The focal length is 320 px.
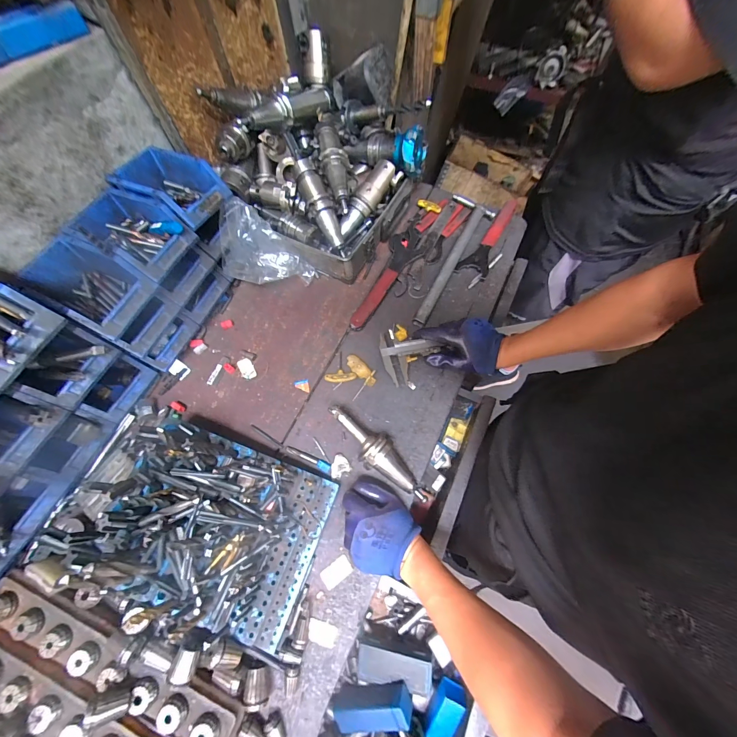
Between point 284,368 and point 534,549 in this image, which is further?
point 284,368

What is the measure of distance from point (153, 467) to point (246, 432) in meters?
0.140

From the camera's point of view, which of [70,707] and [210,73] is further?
[210,73]

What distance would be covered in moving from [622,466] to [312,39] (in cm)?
88.0

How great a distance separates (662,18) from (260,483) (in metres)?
0.813

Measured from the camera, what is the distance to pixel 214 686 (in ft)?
1.344

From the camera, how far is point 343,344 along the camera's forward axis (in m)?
0.610

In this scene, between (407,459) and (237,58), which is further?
(237,58)

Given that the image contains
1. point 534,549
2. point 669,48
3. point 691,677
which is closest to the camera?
point 691,677

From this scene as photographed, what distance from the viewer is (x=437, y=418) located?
561 mm

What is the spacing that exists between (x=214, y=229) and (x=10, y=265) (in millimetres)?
290

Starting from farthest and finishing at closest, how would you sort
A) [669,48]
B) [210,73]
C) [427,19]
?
[210,73] > [427,19] > [669,48]

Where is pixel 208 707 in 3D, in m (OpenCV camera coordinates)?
(-0.200, 0.423, 0.397)

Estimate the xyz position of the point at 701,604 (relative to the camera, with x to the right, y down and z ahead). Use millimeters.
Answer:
(174, 123, 166)

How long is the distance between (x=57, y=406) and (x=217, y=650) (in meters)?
0.390

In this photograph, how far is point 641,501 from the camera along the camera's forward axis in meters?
0.222

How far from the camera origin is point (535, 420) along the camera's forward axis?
1.213ft

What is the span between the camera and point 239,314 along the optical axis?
2.086 ft

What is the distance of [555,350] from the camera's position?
0.489 metres

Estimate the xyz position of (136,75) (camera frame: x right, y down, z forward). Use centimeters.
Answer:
(-33.5, -42.3, 46.0)

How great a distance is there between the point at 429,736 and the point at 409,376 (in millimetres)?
542

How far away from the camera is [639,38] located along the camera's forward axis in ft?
1.428

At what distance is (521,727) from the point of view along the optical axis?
0.258 meters
